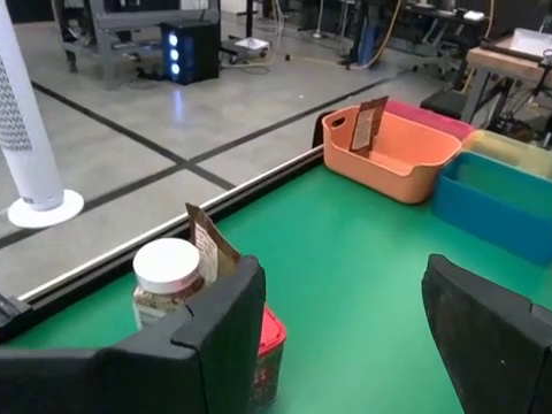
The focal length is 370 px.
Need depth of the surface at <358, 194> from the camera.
59 cm.
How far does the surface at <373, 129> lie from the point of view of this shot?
62 cm.
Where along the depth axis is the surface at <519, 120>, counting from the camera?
297 cm.
